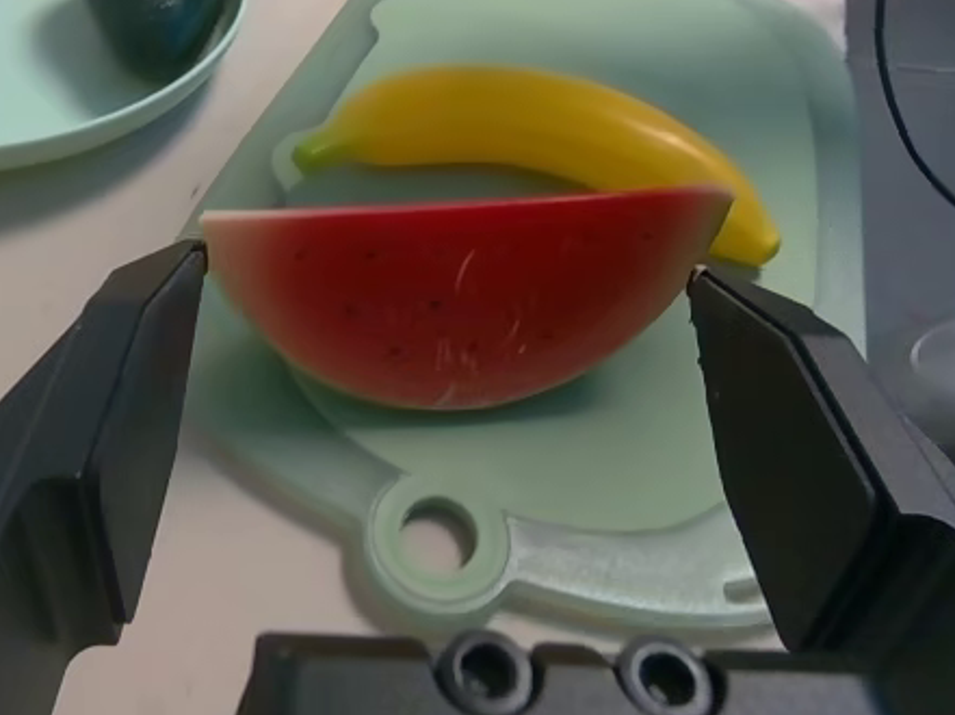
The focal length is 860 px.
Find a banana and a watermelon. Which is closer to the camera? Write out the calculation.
Banana: pixel (542, 122), depth ≈ 29.8 cm
Watermelon: pixel (471, 302), depth ≈ 21.4 cm
Compare the depths: 21.4 < 29.8
Answer: watermelon
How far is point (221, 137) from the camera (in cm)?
31.8
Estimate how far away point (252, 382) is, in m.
0.24
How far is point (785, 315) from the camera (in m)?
0.10
